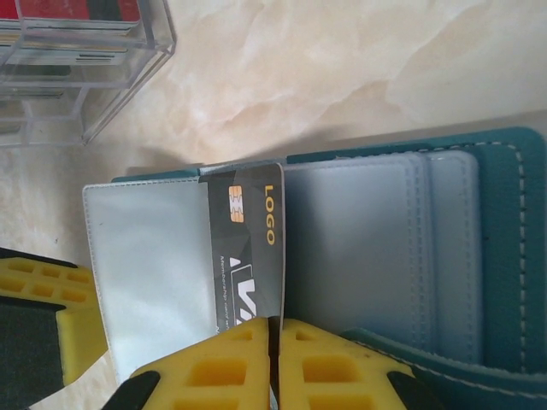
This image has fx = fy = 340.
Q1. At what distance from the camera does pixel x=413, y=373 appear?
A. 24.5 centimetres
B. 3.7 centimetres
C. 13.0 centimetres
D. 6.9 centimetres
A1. D. 6.9 centimetres

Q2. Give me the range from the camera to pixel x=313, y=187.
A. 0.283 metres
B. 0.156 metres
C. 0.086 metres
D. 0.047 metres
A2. C. 0.086 metres

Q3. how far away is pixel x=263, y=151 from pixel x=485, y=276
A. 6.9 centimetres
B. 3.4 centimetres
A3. A. 6.9 centimetres

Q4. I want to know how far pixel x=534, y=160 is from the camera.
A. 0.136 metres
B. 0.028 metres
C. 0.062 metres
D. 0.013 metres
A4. C. 0.062 metres

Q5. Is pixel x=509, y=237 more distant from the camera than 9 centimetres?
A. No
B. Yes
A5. A. No

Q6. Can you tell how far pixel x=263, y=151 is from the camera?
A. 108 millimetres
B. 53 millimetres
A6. A. 108 millimetres

